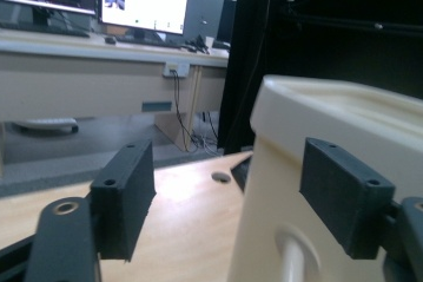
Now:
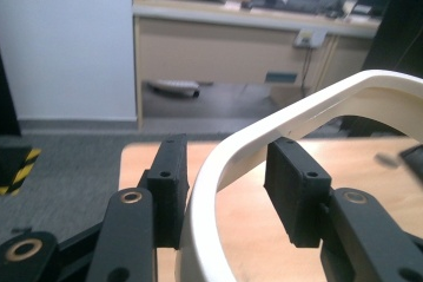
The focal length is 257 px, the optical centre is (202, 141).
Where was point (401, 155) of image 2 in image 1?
[231, 171]
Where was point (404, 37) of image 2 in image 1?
[248, 67]
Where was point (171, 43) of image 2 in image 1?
[27, 78]
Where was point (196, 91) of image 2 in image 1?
[74, 126]
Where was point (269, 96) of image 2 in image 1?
[154, 123]
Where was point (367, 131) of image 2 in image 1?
[237, 147]
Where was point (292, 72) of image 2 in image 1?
[167, 100]
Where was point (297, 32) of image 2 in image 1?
[164, 64]
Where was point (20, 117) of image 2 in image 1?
out of view
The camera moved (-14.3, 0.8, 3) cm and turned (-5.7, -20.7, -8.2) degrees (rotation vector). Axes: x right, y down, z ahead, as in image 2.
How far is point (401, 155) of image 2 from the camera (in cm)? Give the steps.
In image 1: (231, 171)
Lens distortion: small
Without the rotation = (231, 171) rotated by (5.7, 20.7, 8.2) degrees = (329, 158)
Shift in x = 329 - 401 = -72 px
Pixels from centre = 329 - 202 = 127 px
Depth = (focal length * move right - pixels from centre * move ahead) / shift = (257 * (-14.3) - 127 * 3) / (-72) = (-3675.1 - 381) / (-72) = -4056.1 / (-72) = 56.3 cm
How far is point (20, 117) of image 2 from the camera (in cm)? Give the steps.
In image 1: out of view, so can't triangulate
Depth by eye ≈ 144.6 cm
